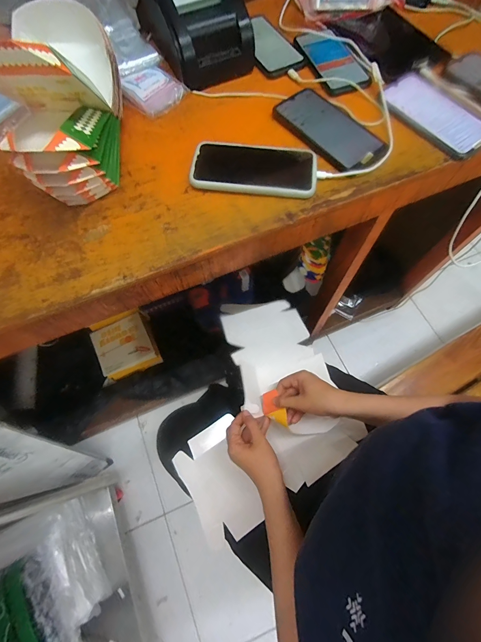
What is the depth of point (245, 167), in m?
0.399
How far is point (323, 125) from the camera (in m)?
0.423
